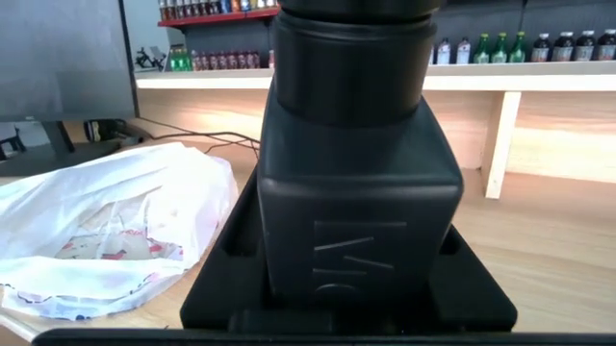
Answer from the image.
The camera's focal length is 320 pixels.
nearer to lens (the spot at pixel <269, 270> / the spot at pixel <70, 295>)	the spot at pixel <269, 270>
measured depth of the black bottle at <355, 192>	5.6cm
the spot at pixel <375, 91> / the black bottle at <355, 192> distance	2.0cm
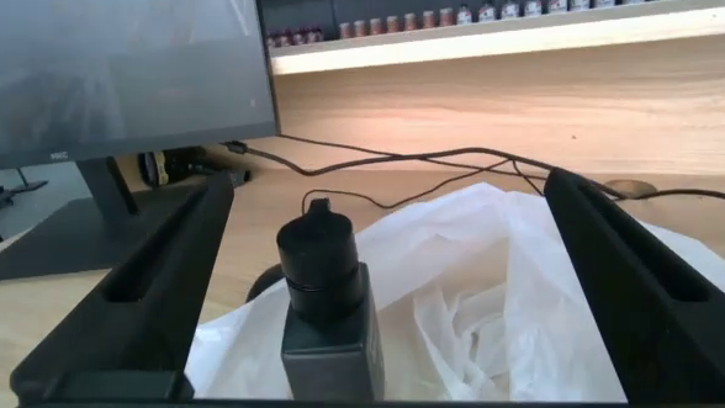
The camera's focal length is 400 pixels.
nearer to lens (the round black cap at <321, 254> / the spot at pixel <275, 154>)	the round black cap at <321, 254>
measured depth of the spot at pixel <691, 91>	41.8cm
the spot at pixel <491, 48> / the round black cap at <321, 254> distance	29.1cm
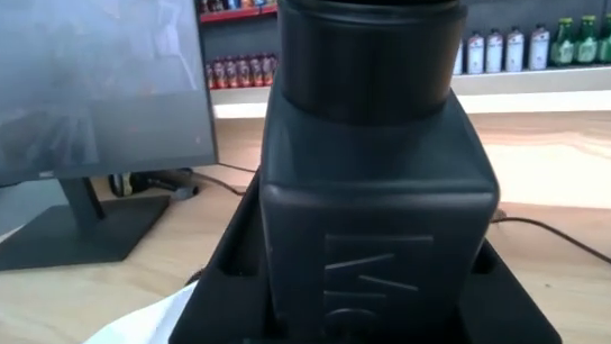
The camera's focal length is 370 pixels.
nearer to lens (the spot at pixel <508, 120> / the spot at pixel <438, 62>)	the spot at pixel <438, 62>
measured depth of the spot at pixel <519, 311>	6.9cm
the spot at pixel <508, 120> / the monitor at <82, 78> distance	58.2cm
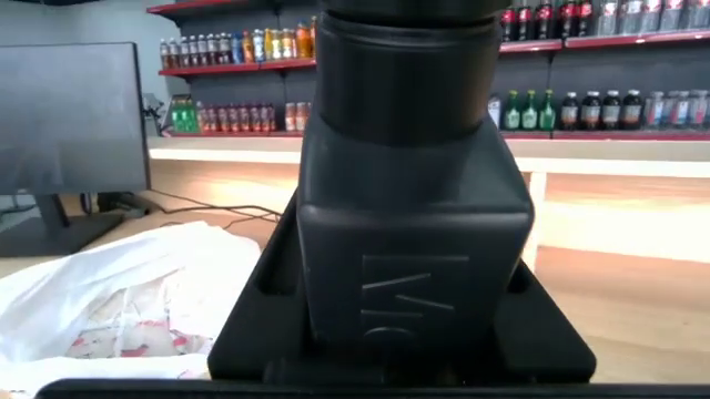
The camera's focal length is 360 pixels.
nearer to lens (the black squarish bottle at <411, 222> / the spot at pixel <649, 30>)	the black squarish bottle at <411, 222>
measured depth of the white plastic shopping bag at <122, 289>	52.2cm
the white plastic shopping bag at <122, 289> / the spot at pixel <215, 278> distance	17.8cm
